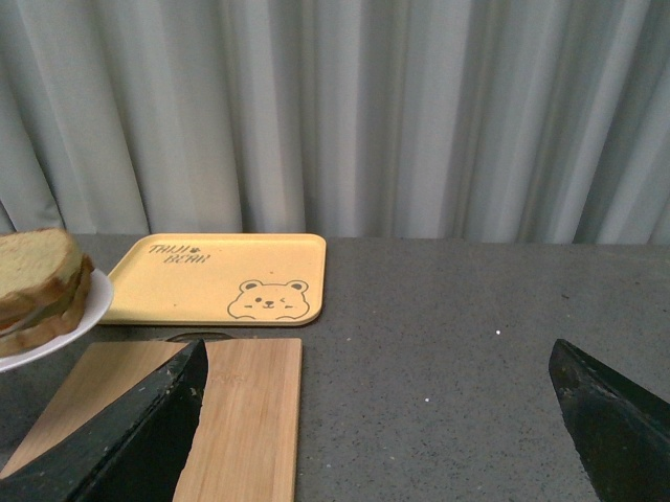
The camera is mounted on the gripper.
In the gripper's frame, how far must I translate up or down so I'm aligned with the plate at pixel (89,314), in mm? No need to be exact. 164 mm down.
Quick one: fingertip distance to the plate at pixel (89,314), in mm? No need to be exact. Roughly 360 mm.
